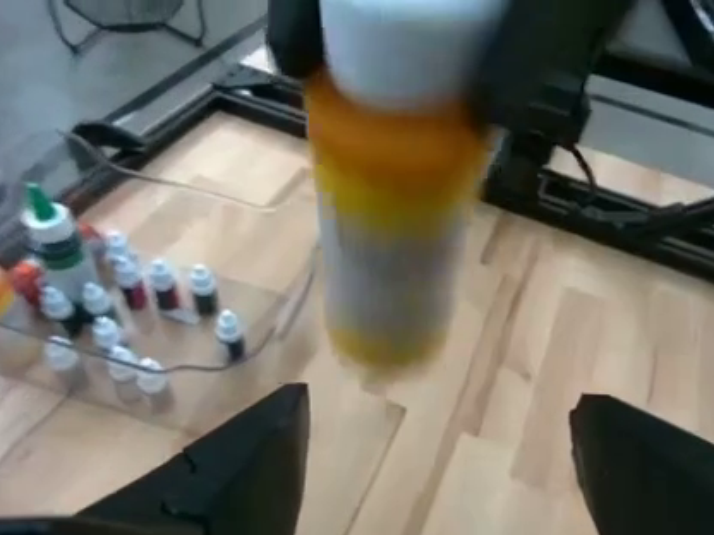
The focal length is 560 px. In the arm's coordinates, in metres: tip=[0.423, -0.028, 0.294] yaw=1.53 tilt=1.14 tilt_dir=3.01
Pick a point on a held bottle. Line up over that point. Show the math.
Held bottle: pixel (392, 225)
Going straight down, the gripper lands: below the image
Gap right in the image: about -0.017 m
Gap up in the image: about 0.015 m
Image right, in the arm's axes = (cos(yaw), sin(yaw)) = (cos(1.53), sin(1.53)) = (0.041, 0.999)
Image up, in the arm's axes = (-sin(yaw), cos(yaw)) = (-0.999, 0.041)
Move = gap right * image right + gap up * image up = -0.017 * (0.041, 0.999) + 0.015 * (-0.999, 0.041) = (-0.016, -0.016) m
New position = tip + move = (0.423, -0.028) + (-0.016, -0.016) = (0.407, -0.044) m
Length of the move = sqrt((-0.016)^2 + (-0.016)^2) = 0.023 m
Already lined up (within 0.02 m)? 0.023 >= 0.02, so no
